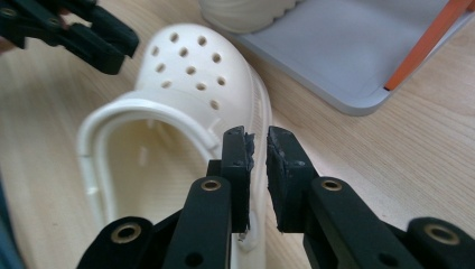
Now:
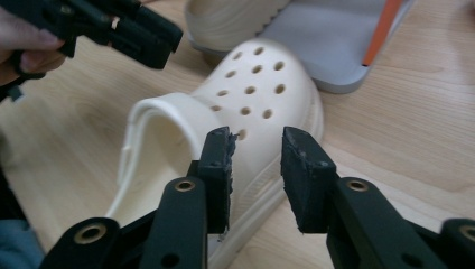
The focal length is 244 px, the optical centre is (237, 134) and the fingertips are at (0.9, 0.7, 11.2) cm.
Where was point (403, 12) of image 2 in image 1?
[454, 31]
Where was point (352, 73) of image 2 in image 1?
[369, 95]
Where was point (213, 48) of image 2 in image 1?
[220, 26]
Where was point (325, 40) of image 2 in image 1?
[348, 48]
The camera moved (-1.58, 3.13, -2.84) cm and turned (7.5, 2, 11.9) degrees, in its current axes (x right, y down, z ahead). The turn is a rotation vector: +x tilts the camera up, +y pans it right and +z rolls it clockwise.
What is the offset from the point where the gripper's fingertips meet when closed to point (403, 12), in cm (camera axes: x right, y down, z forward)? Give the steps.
Same point in image 1: (454, 31)
Lens distortion: small
With the camera's turn undone = (454, 31) rotated by (-7.5, -2, -11.9) degrees = (408, 31)
Disparity in y = 31 - 12 = 19 px
Pixels from centre = 31 - 134 = -103 px
Depth = (focal length · move down - pixels from centre · move ahead) / disparity = (244 · 3.13 - (-103) · (-2.84)) / 19 = (763.72 - 292.52) / 19 = 471.2 / 19 = 24.8 cm
Right of the camera ≈ 17.1 cm
Down from the camera ≈ -12.5 cm
Offset = (right, down, depth) - fingertips = (17.1, -12.5, 24.8) - (0.9, 0.7, 11.2) = (16.2, -13.2, 13.6) cm
If I closed now, would that point be between the fingertips? no
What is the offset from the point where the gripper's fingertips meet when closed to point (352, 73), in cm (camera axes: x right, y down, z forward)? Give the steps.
Same point in image 1: (369, 95)
Lens distortion: small
With the camera's turn undone = (369, 95) rotated by (-7.5, -2, -11.9) degrees = (349, 103)
Disparity in y = 103 - 73 = 30 px
Pixels from centre = 103 - 134 = -31 px
Depth = (focal length · move down - pixels from centre · move ahead) / disparity = (244 · 3.13 - (-31) · (-2.84)) / 30 = (763.72 - 88.04) / 30 = 675.68 / 30 = 22.5 cm
Right of the camera = (x - centre x) · depth / focal length = (352 - 237) · 22.5 / 244 = 10.6 cm
Down from the camera = (y - centre y) · depth / focal length = (73 - 134) · 22.5 / 244 = -5.6 cm
Offset = (right, down, depth) - fingertips = (10.6, -5.6, 22.5) - (0.9, 0.7, 11.2) = (9.7, -6.3, 11.3) cm
If I closed now, would that point be between the fingertips? no
